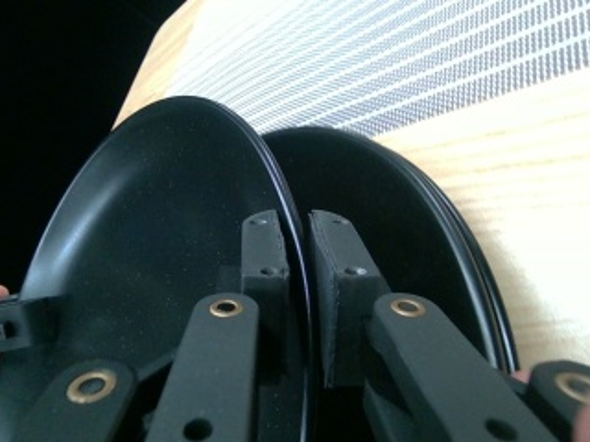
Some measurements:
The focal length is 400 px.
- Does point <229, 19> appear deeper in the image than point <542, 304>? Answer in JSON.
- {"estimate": true}
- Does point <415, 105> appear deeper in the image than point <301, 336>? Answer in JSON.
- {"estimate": true}
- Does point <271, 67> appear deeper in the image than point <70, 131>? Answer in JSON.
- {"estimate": false}
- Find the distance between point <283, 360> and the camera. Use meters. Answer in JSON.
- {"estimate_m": 0.080}
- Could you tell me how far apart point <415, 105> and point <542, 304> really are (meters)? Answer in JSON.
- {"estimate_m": 0.097}
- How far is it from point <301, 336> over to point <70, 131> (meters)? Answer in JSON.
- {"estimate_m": 1.224}
